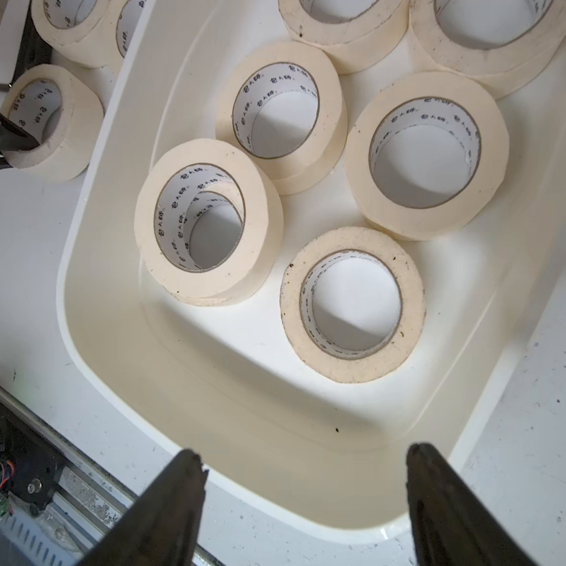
What direction, left or right, puts the gripper in line with the cream masking-tape roll located at (357,41)? Answer in a sentence. To center on the cream masking-tape roll located at (357,41), the arm must translate right.
How far must the fingertips go to be at the white storage box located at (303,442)? Answer in a sentence. The separation between the fingertips and the white storage box measures 205 mm.
How much reach is still needed along the approach axis to get level with the cream masking-tape roll located at (357,41)? Answer in a sentence. In the gripper's forward direction, the gap from the tips to the cream masking-tape roll located at (357,41) measures 260 mm.
